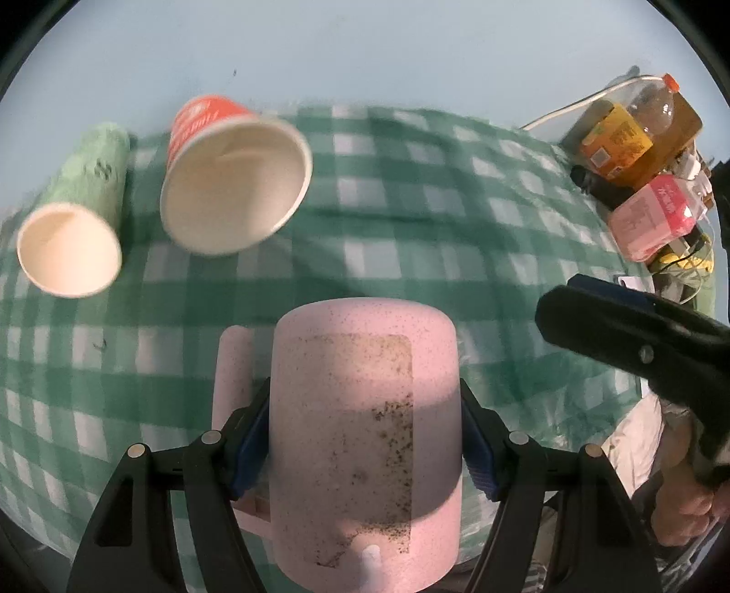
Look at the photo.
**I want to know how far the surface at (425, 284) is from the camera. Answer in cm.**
The surface at (425, 284) sits 18.7 cm from the camera.

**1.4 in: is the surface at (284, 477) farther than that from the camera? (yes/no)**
Yes

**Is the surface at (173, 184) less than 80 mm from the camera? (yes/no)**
No

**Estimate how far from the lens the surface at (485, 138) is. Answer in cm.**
The surface at (485, 138) sits 26.7 cm from the camera.

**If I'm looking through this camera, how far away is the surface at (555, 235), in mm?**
The camera sees the surface at (555, 235) at a depth of 238 mm.

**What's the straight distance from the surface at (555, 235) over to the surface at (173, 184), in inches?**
The actual distance between the surface at (555, 235) and the surface at (173, 184) is close to 12.8 in.

